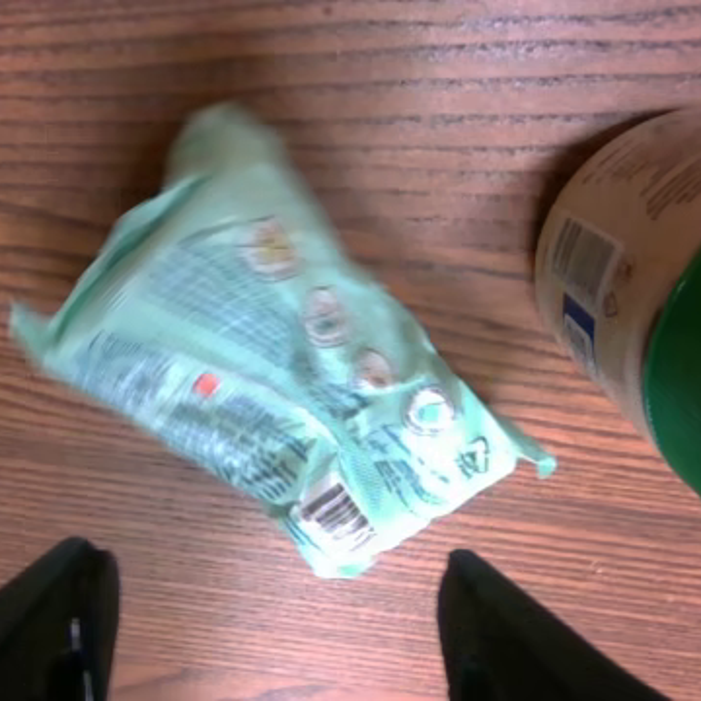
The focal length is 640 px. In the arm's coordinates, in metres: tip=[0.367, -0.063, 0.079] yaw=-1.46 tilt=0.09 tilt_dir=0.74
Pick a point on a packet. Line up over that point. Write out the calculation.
Packet: at (224, 330)
Going straight down, the gripper lands at: (283, 441)
Gap right in the picture ≈ -0.013 m
Gap up in the picture ≈ 0.023 m
Picture right, in the arm's axes = (cos(yaw), sin(yaw)) = (cos(-1.46), sin(-1.46)) = (0.111, -0.994)
Picture up, in the arm's axes = (-sin(yaw), cos(yaw)) = (0.994, 0.111)
Move = gap right × picture right + gap up × picture up = -0.013 × (0.111, -0.994) + 0.023 × (0.994, 0.111) = (0.021, 0.015) m
Target = tip + move = (0.367, -0.063) + (0.021, 0.015) = (0.388, -0.048) m
Length of the move = √(0.021² + 0.015²) = 0.026 m
Lined up already (within 0.02 m)? 0.026 ≥ 0.02, so no
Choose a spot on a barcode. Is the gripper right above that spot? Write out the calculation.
Barcode: at (583, 256)
Going straight down, the gripper lands at: (283, 441)
Gap right in the picture ≈ 0.060 m
Gap up in the picture ≈ 0.038 m
Picture right, in the arm's axes = (cos(yaw), sin(yaw)) = (cos(-1.46), sin(-1.46)) = (0.111, -0.994)
Picture up, in the arm's axes = (-sin(yaw), cos(yaw)) = (0.994, 0.111)
Move = gap right × picture right + gap up × picture up = 0.060 × (0.111, -0.994) + 0.038 × (0.994, 0.111) = (0.044, -0.055) m
Target = tip + move = (0.367, -0.063) + (0.044, -0.055) = (0.411, -0.118) m
Length of the move = √(0.044² + (-0.055)²) = 0.070 m
Lined up (within 0.02 m)? 0.070 ≥ 0.02, so no
